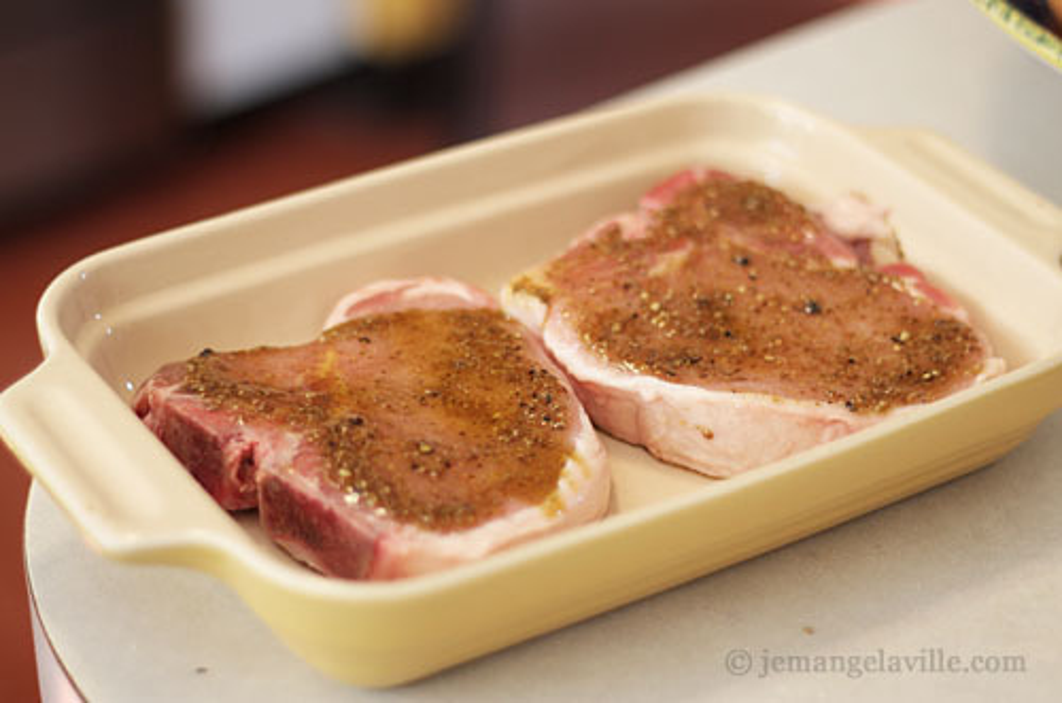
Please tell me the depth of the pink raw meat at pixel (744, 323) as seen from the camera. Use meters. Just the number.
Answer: 0.532
